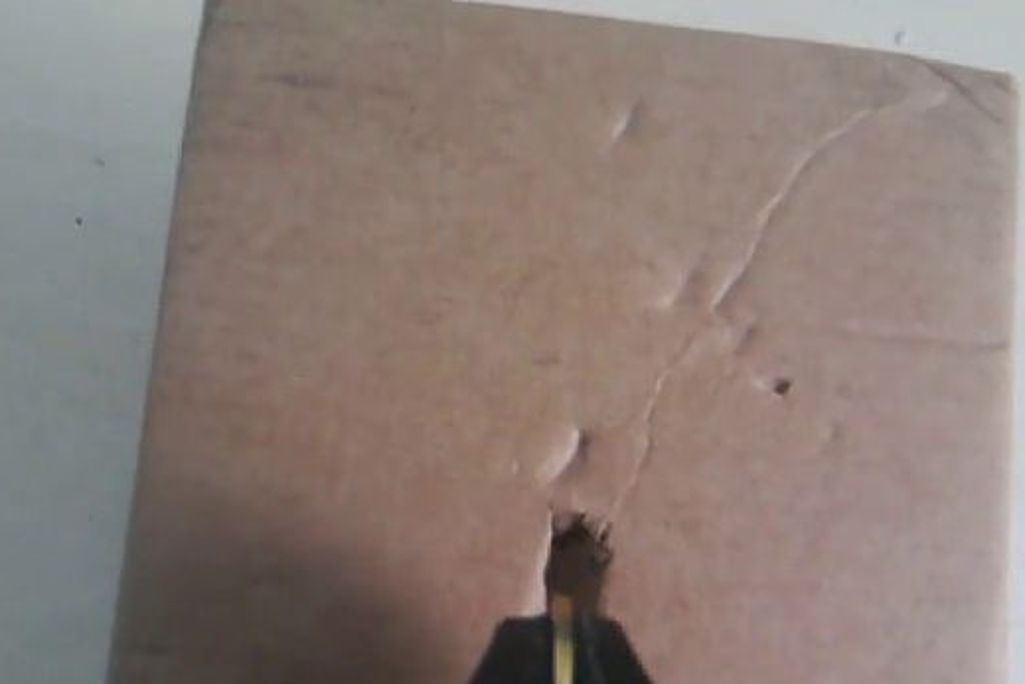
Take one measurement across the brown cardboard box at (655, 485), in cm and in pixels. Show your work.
True size ≈ 13.1 cm
Endpoints: (141, 470), (1005, 496)
Size in pixels = √((1005 − 141)² + (496 − 470)²) = 864 px
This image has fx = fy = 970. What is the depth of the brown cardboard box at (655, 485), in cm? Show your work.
Depth = focal length × true size / size in pixels = 970 × 13.1 / 864 = 14.7 cm
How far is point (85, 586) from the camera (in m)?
0.239
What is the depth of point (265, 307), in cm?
14.6
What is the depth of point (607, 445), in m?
0.149
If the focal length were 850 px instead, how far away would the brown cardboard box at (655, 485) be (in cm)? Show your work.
Depth = focal length × true size / size in pixels = 850 × 13.1 / 864 = 12.9 cm
